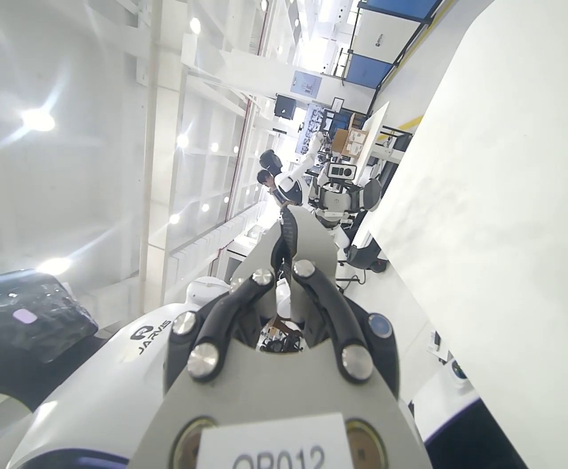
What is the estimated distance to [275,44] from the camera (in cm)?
415.3

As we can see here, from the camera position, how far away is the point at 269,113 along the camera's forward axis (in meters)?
4.894

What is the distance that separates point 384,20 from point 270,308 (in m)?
3.845

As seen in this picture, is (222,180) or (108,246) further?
(222,180)

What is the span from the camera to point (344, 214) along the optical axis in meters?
0.422

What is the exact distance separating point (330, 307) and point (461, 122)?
478 millimetres

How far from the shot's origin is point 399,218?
491 mm

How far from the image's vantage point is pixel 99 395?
293 millimetres

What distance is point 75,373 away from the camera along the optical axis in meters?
0.330

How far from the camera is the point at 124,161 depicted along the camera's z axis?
2.799 m

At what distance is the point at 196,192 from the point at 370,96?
408.9cm

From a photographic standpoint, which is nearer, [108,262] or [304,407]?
[304,407]

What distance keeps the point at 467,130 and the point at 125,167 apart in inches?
148.74

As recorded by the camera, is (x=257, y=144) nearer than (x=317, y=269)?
No

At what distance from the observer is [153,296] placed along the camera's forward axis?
358.4cm

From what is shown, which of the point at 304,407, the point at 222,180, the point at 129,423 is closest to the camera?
the point at 304,407

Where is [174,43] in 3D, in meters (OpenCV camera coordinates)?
(-1.567, -2.240, 2.505)

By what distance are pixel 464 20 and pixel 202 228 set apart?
501.1 cm

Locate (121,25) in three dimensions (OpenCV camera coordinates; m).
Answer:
(-2.092, -2.301, 2.323)

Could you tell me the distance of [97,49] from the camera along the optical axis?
219.4 cm

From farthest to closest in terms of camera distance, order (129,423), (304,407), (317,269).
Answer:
(129,423)
(317,269)
(304,407)

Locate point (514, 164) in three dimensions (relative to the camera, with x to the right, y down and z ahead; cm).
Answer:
(27.2, -7.0, 24.8)

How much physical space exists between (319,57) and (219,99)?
2.637m
